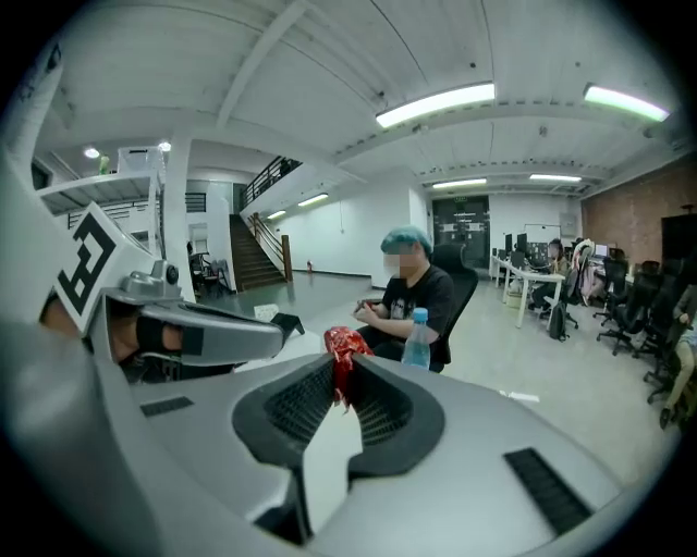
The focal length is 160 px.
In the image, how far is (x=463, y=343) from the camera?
1.758 m

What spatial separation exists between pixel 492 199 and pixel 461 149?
254.0cm

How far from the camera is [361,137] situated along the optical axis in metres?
2.190

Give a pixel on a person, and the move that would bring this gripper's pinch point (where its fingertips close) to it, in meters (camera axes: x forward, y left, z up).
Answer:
(410,300), offset (0.739, -0.349, -0.078)

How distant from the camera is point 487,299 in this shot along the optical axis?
289.5 cm

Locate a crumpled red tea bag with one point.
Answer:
(346, 344)

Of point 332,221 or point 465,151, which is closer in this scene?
point 465,151

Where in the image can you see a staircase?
[256,258]

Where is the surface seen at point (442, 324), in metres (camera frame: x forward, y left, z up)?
(0.634, -0.414, -0.208)

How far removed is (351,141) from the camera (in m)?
2.320

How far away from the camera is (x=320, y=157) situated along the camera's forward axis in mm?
2518

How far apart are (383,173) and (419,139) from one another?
1370mm

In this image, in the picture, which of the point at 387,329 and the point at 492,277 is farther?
the point at 492,277

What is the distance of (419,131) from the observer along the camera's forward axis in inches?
59.07

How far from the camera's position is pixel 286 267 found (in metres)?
4.372

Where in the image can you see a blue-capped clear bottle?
(416,339)

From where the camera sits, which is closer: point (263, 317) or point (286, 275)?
point (263, 317)

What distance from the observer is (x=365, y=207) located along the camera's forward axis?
13.079ft

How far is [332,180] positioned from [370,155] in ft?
4.741

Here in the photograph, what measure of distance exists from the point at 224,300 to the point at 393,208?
14.136ft

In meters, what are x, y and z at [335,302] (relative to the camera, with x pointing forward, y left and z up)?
(3.150, 0.199, -0.515)
